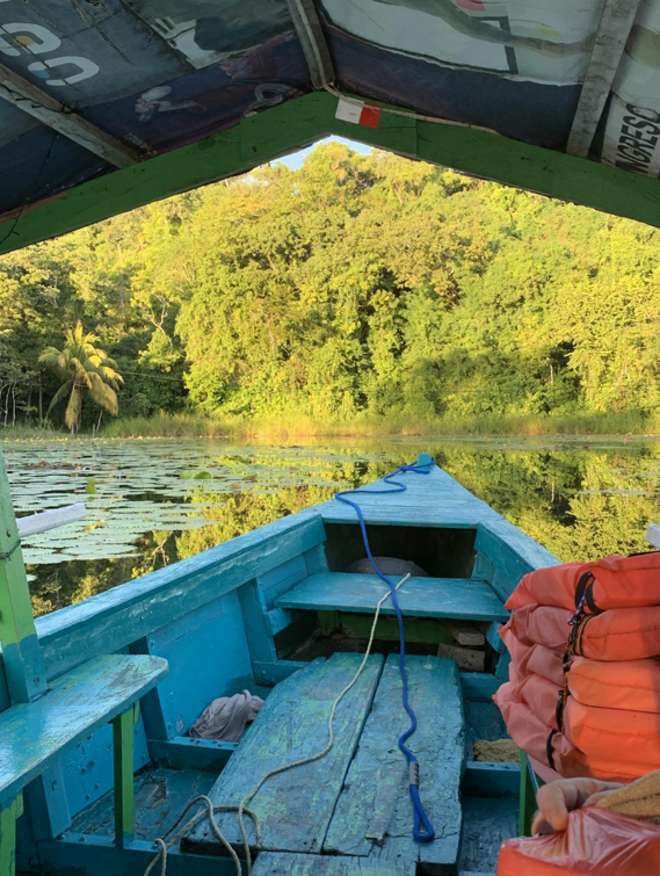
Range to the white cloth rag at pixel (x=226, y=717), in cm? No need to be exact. I'd estimate 338 cm.
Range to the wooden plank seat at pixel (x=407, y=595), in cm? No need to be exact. I'd estimate 415 cm.
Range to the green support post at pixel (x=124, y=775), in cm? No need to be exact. I'd estimate 262 cm.
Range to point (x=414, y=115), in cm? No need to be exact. I'd estimate 269 cm.
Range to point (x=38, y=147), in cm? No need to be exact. I'd estimate 265 cm.
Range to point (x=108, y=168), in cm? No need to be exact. I'd estimate 284 cm.
